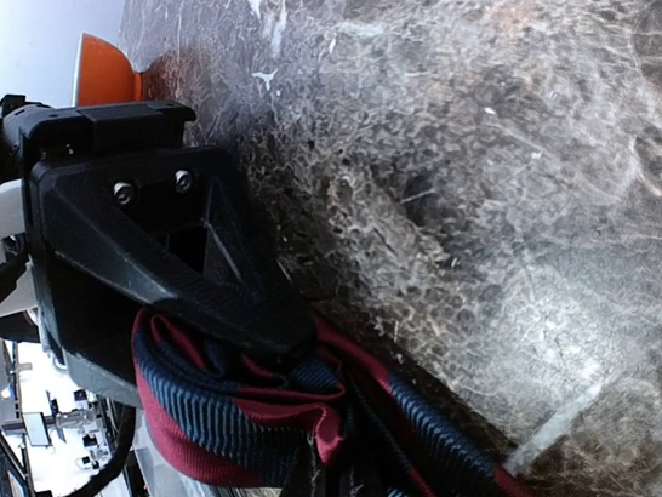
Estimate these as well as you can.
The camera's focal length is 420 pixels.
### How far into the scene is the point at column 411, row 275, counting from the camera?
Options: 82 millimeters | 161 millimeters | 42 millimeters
82 millimeters

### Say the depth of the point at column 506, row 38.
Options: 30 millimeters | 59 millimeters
59 millimeters

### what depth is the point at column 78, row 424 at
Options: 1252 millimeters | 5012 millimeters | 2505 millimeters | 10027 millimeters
2505 millimeters

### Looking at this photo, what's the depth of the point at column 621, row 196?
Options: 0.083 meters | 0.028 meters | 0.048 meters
0.048 meters

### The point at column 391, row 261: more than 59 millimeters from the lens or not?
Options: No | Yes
Yes

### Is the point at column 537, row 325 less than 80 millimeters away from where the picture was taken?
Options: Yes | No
Yes

